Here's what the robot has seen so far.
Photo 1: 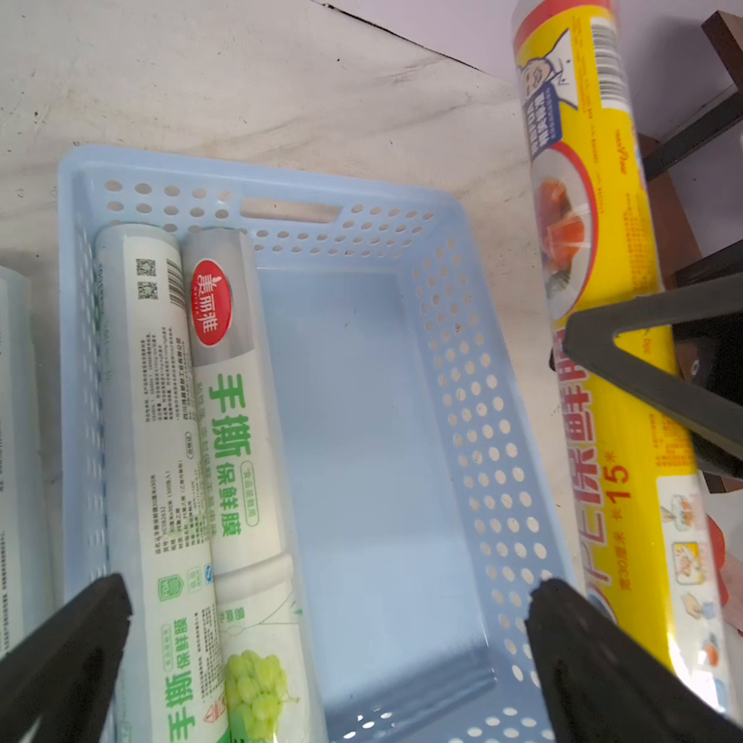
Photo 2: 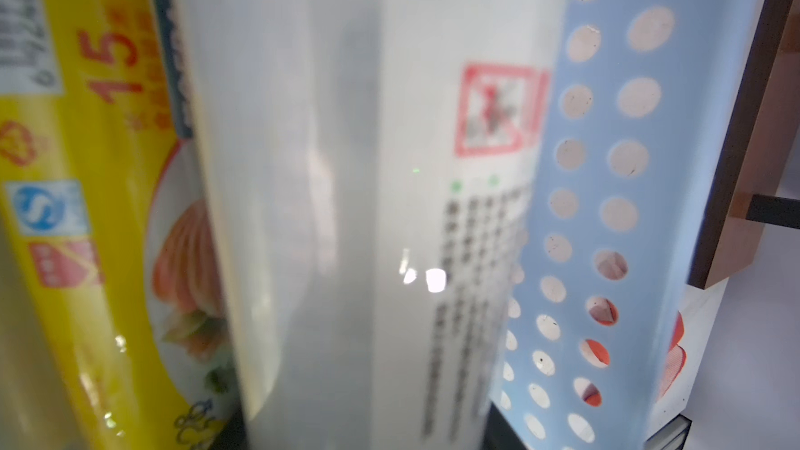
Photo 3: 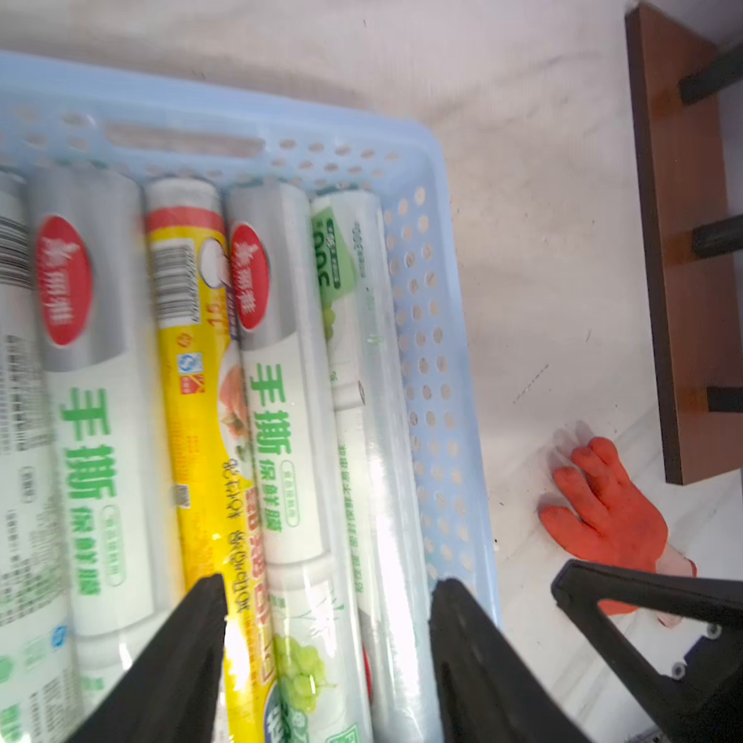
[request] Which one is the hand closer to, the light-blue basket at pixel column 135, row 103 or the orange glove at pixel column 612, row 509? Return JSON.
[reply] {"value": "light-blue basket"}
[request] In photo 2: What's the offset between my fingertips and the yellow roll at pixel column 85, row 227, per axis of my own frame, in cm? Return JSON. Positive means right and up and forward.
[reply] {"right_cm": -5.4, "up_cm": 6.0, "forward_cm": -1.3}
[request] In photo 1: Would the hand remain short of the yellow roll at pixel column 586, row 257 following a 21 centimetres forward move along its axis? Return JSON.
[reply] {"value": false}
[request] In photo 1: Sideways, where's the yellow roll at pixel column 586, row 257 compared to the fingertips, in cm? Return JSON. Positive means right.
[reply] {"right_cm": 10.1}
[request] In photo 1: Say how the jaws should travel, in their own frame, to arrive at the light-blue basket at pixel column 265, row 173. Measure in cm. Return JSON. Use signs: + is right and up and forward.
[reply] {"right_cm": -4.1, "up_cm": 7.2, "forward_cm": 20.0}
